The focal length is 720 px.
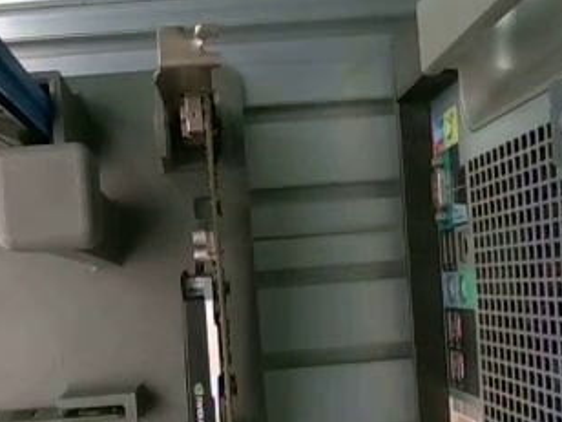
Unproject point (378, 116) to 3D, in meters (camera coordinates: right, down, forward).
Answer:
(0.047, -0.045, 0.361)

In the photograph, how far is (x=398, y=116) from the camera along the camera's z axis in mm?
346

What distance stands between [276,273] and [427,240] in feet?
0.238

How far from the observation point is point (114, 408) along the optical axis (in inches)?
12.29

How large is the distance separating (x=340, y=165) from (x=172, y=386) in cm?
13.4

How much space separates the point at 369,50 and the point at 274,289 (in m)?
0.124

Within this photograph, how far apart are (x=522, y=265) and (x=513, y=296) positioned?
0.014 meters

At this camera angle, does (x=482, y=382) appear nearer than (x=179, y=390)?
Yes

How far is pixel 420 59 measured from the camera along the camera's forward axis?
310 mm

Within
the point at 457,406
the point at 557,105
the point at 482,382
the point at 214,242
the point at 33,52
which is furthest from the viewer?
the point at 33,52

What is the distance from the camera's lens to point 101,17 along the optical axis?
353 mm

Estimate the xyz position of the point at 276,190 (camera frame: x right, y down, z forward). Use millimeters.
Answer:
(-3, -9, 353)

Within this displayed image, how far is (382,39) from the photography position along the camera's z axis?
365mm

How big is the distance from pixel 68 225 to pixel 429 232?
188 mm

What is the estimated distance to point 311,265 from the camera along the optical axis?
0.351m

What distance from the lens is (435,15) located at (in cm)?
29.0

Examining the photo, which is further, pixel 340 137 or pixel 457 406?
pixel 340 137

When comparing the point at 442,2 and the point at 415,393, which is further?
the point at 415,393

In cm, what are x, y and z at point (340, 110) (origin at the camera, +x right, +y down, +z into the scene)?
(2.8, -4.8, 35.9)

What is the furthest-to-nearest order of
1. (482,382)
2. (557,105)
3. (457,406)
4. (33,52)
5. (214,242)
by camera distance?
(33,52) > (457,406) > (482,382) > (214,242) > (557,105)

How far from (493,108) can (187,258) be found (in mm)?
150

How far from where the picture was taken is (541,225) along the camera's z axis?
0.790ft

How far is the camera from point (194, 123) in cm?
27.0
